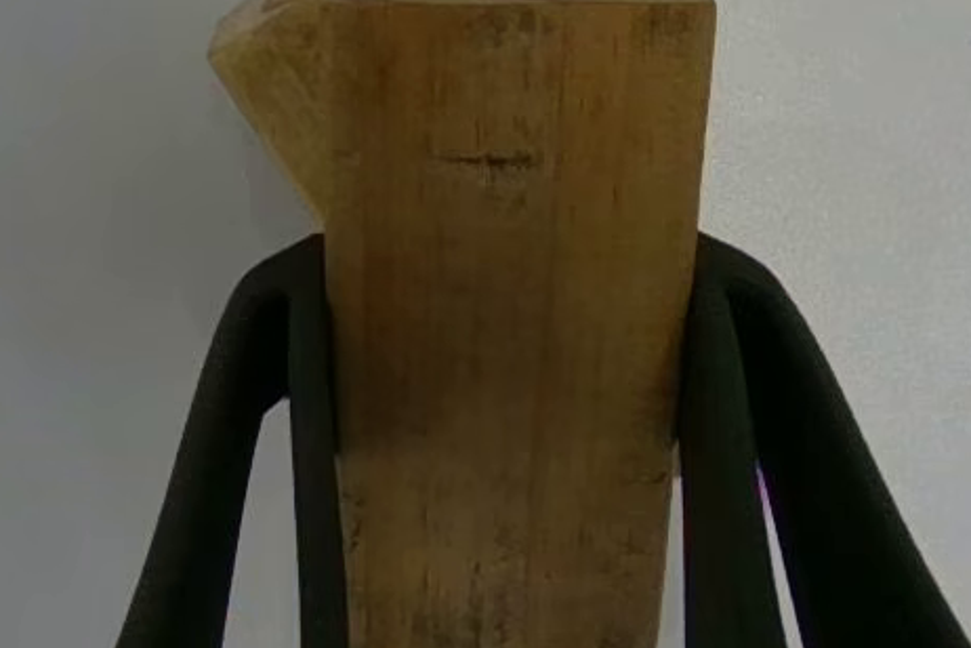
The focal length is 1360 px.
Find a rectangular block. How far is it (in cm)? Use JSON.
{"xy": [511, 337], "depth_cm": 12.1}
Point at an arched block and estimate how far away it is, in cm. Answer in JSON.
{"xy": [360, 7], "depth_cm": 11.1}
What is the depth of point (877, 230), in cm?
18.4
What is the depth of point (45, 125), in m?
0.17
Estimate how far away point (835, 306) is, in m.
0.19
